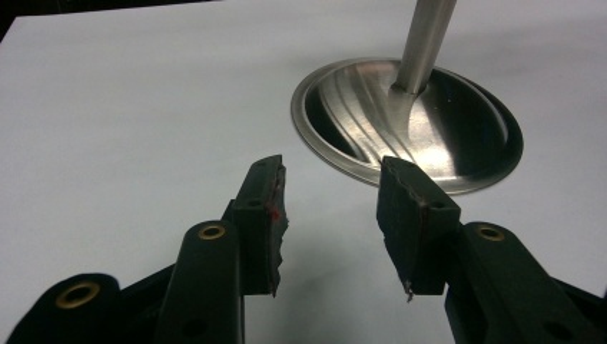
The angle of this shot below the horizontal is 46 degrees.
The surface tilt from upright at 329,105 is 89 degrees.
